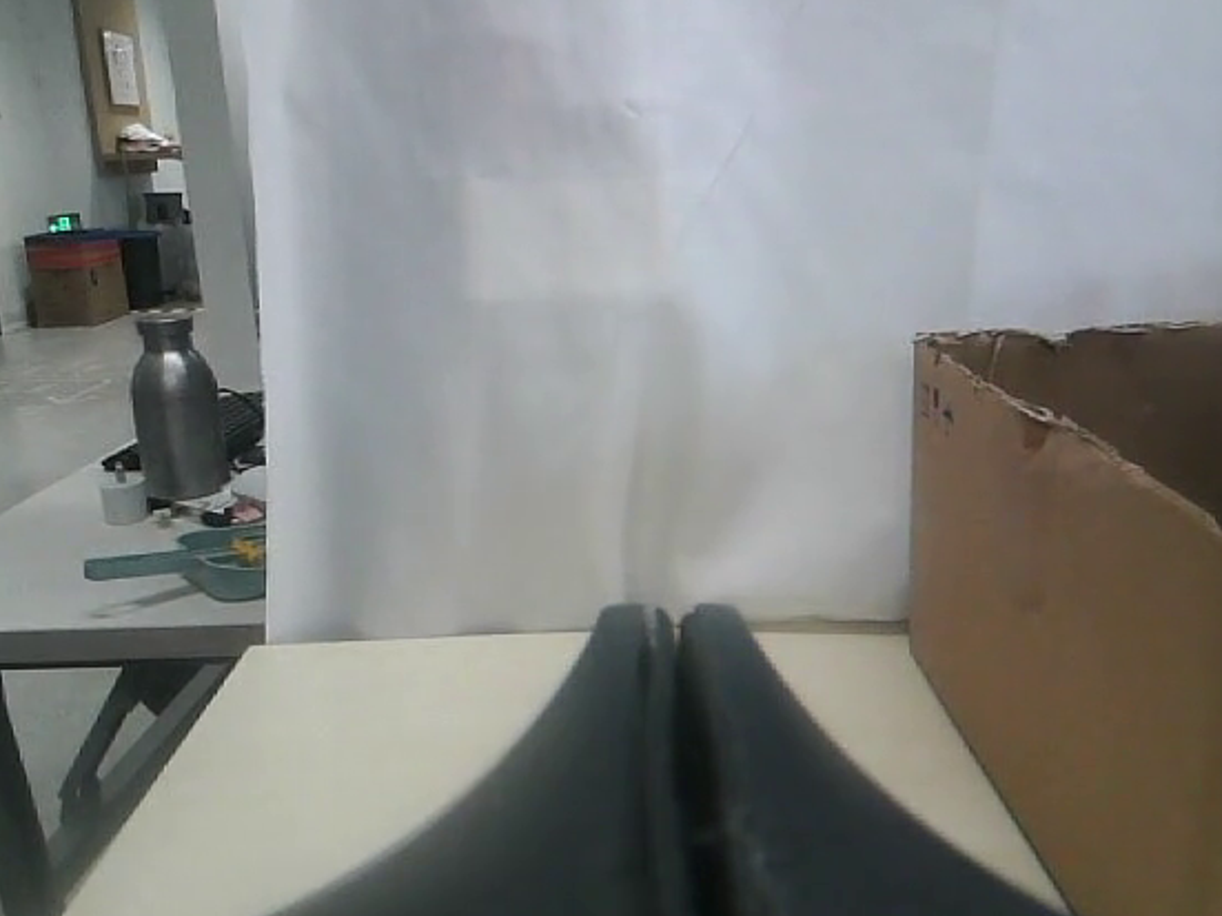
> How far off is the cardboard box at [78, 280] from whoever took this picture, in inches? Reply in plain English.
The cardboard box at [78, 280] is at a depth of 206.2 in.
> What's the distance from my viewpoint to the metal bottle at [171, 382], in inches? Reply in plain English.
In camera coordinates, the metal bottle at [171, 382] has a depth of 43.2 in.
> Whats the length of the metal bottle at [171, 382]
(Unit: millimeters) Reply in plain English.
Based on the photo, the length of the metal bottle at [171, 382] is estimated at 189 mm.
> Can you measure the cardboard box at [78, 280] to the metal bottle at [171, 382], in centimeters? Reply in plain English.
Going straight from the cardboard box at [78, 280] to the metal bottle at [171, 382] covers 481.8 cm.
